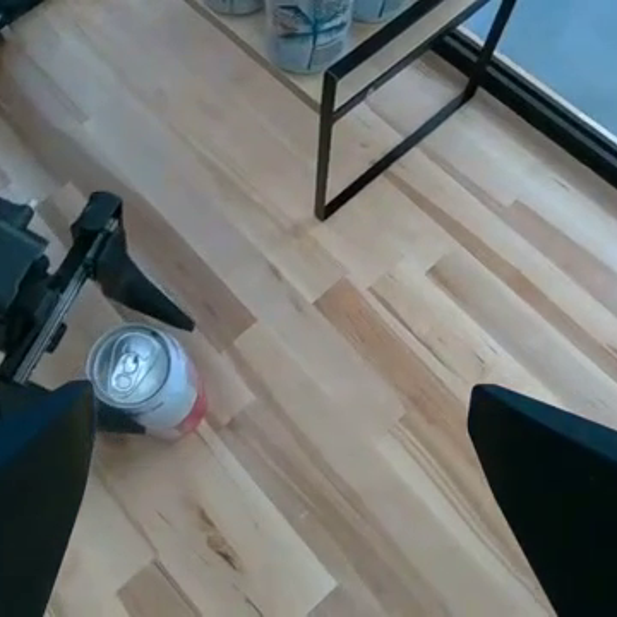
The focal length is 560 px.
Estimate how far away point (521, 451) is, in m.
0.090
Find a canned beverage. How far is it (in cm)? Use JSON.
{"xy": [143, 376], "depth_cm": 34.3}
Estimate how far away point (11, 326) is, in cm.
31.5
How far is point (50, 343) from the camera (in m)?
0.351
